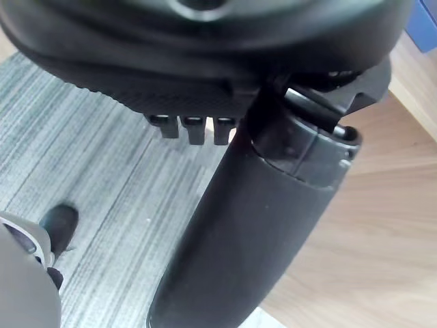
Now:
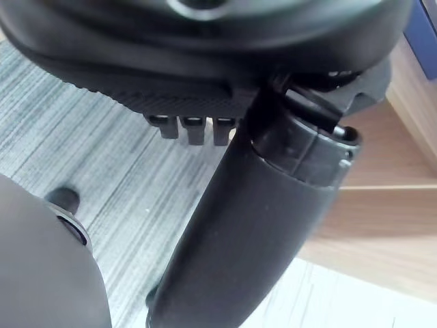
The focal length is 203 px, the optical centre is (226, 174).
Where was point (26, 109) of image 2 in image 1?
[20, 133]
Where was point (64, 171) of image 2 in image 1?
[62, 189]
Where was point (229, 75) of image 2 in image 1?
on the gripper
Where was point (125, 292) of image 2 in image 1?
[134, 305]
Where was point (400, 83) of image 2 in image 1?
hidden
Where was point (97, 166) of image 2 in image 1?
[94, 181]
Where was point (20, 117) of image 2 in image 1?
[14, 141]
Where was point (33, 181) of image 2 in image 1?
[32, 202]
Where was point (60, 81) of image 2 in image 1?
[51, 101]
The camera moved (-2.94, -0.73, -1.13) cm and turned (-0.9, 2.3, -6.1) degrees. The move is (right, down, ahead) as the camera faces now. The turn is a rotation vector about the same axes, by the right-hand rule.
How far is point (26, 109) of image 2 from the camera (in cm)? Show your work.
In image 1: (20, 133)
Lens distortion: small
Without the rotation = (20, 133) rotated by (0.9, -2.3, 6.1) degrees = (8, 105)
Disparity in x = 8 - 26 = -18 px
Pixels from centre = 8 - 226 = -218 px
Depth = (focal length * move right - pixels from centre * move ahead) / disparity = (203 * (-2.94) - (-218) * (-1.13)) / (-18) = (-596.82 - 246.34) / (-18) = -843.16 / (-18) = 46.8 cm
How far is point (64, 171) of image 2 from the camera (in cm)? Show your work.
In image 1: (62, 189)
Lens distortion: small
Without the rotation = (62, 189) rotated by (0.9, -2.3, 6.1) degrees = (48, 168)
Disparity in x = 48 - 64 = -16 px
Pixels from centre = 48 - 226 = -178 px
Depth = (focal length * move right - pixels from centre * move ahead) / disparity = (203 * (-2.94) - (-178) * (-1.13)) / (-16) = (-596.82 - 201.14) / (-16) = -797.96 / (-16) = 49.9 cm
